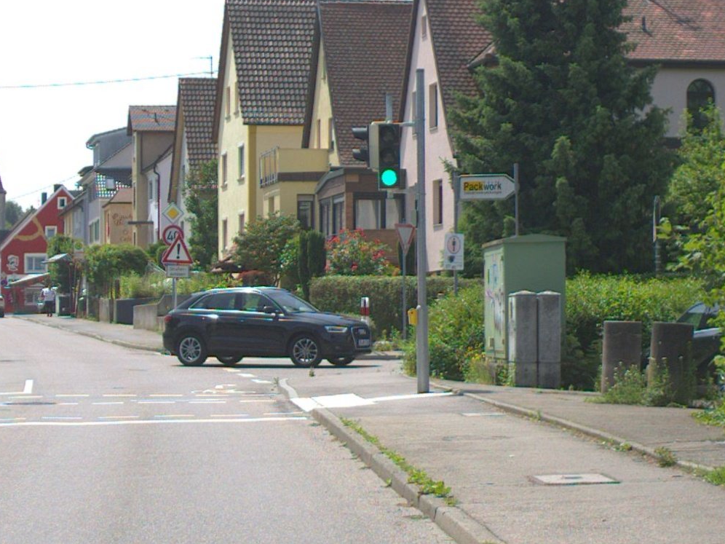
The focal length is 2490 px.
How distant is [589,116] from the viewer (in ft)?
191

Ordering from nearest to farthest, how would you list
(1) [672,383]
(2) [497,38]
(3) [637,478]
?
(3) [637,478] → (1) [672,383] → (2) [497,38]

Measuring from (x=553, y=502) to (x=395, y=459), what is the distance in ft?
14.8

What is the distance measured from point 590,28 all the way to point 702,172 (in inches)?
296

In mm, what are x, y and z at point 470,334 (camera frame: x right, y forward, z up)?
(1732, 40223, -1000)

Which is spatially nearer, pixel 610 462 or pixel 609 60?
pixel 610 462

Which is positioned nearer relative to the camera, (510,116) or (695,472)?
(695,472)

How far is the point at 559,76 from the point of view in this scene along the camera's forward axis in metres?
58.6

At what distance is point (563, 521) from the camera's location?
14.5 metres

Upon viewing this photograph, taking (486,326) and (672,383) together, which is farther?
(486,326)

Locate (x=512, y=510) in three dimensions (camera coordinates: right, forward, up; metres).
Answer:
(0.92, 15.25, -1.45)

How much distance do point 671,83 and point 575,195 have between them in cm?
338

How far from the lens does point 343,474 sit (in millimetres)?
20023

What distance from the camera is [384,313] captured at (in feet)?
185

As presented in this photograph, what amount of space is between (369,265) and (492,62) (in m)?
8.47

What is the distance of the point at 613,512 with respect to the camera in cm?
1485

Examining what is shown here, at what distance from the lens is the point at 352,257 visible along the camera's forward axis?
67408mm

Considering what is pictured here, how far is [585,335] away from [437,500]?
19980mm

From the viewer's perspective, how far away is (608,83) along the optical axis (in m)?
57.6

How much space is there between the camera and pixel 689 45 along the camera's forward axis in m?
71.4

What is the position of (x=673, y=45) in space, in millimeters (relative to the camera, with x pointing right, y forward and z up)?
(8838, 71449, 6383)

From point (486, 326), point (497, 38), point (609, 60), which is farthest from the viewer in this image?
point (497, 38)

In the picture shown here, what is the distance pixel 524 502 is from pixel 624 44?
4343cm
